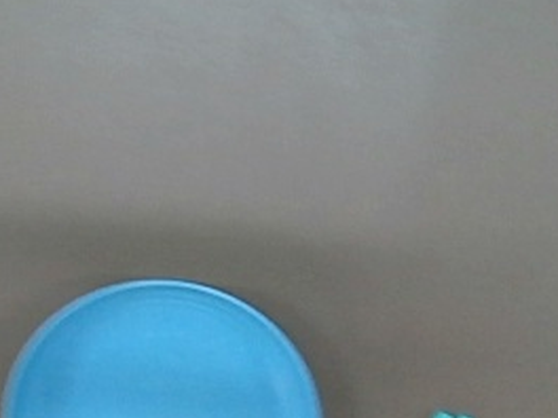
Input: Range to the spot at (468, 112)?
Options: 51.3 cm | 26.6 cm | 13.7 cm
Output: 51.3 cm
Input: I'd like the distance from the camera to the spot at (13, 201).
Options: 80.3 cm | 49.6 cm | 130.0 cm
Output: 49.6 cm
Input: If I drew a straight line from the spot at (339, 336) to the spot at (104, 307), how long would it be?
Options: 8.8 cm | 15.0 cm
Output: 15.0 cm
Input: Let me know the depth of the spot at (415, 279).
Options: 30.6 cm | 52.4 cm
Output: 52.4 cm
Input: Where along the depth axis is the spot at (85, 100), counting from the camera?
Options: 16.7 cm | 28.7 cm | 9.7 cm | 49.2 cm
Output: 49.2 cm
